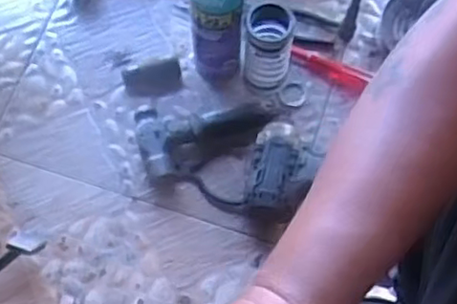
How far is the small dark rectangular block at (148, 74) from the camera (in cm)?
86.4
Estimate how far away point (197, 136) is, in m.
0.814
